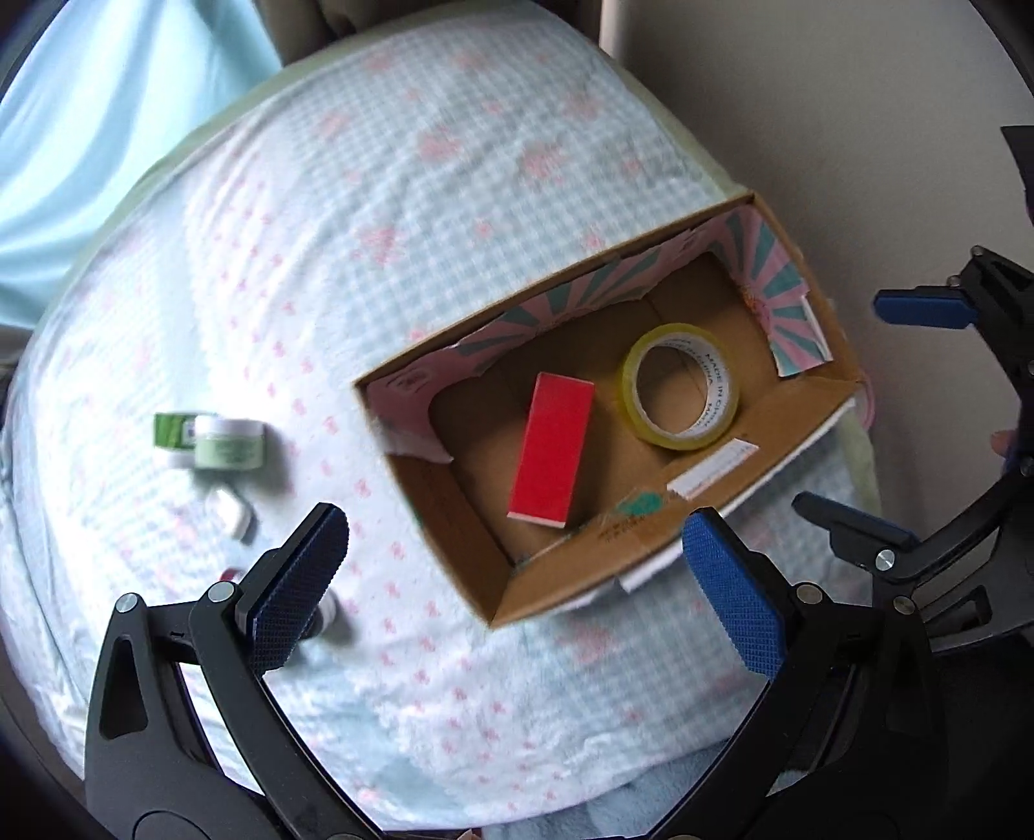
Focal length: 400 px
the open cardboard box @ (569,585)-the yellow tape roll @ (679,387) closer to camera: open cardboard box
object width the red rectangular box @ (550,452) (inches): 1.7
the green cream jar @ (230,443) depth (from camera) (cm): 27.0
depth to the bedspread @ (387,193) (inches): 13.4
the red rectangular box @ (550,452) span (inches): 4.1
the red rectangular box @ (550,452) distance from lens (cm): 27.3
